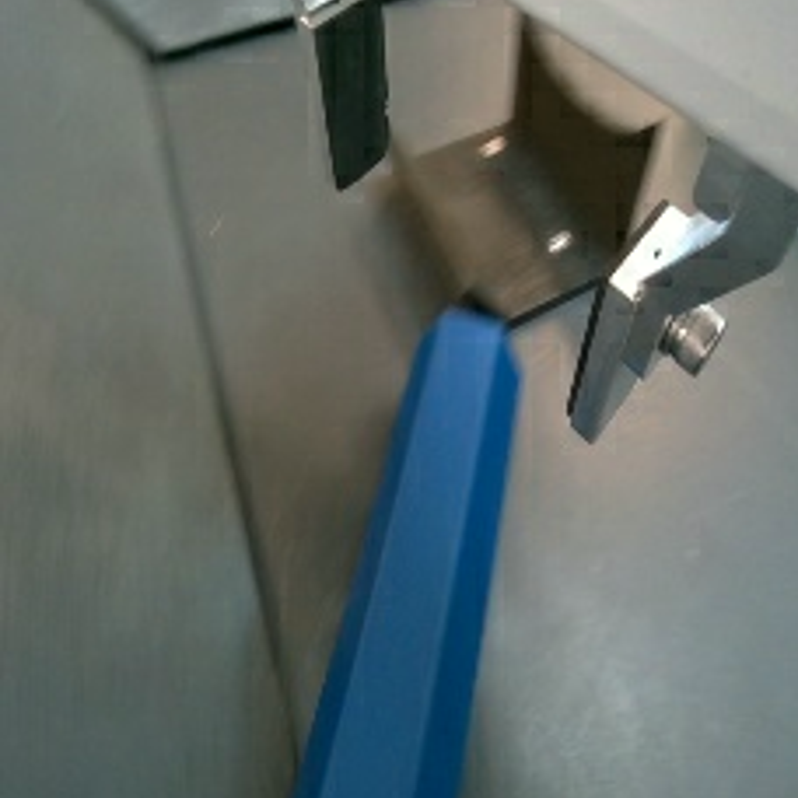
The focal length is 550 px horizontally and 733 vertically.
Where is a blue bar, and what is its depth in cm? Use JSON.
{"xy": [393, 712], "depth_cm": 16.3}
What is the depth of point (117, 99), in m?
0.35
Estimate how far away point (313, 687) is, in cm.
21.0
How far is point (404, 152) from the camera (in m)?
0.32
